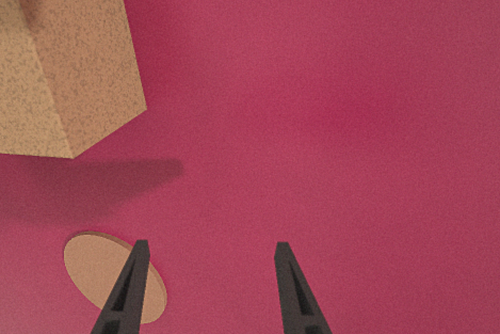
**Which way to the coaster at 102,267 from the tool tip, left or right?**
left

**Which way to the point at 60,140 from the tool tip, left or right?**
left

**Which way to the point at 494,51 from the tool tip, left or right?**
right

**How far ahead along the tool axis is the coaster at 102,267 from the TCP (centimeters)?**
approximately 6.5 cm

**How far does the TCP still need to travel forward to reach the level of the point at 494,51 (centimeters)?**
approximately 3.8 cm

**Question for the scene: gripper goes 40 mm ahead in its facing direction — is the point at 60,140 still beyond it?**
no

